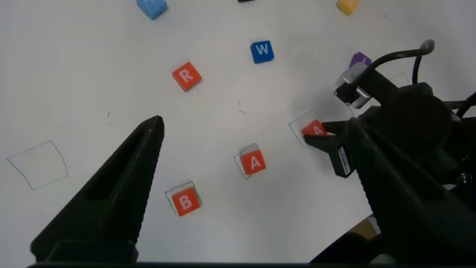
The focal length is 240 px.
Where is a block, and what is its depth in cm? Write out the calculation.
Location: (186, 74)
Endpoints: (180, 67), (193, 85)
Apparent size = sqrt((193 - 180)**2 + (85 - 67)**2) = 22 px
True size ~ 3.1 cm
Distance from the camera = focal length * true size / apparent size = 240 * 3.1 / 22 = 33.8 cm
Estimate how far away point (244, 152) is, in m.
0.366
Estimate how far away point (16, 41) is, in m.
0.301
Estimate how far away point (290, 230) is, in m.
0.372
